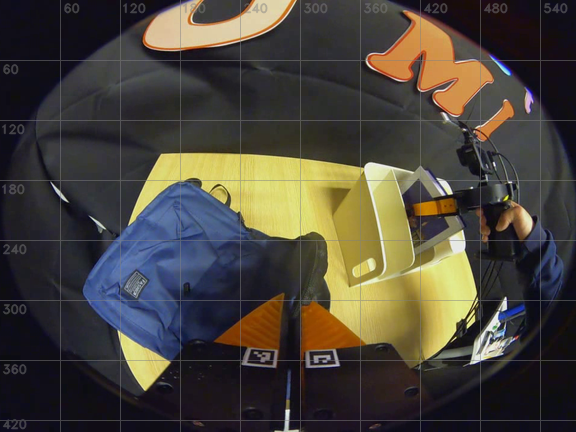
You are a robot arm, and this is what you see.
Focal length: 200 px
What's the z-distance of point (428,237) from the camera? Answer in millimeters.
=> 309 mm
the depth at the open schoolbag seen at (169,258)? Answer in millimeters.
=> 244 mm
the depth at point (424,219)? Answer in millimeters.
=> 324 mm
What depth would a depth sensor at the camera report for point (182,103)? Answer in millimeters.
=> 318 mm
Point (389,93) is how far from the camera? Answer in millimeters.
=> 310 mm
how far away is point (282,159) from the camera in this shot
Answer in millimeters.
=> 591 mm
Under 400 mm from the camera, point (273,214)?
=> No
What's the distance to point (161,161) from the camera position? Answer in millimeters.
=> 499 mm
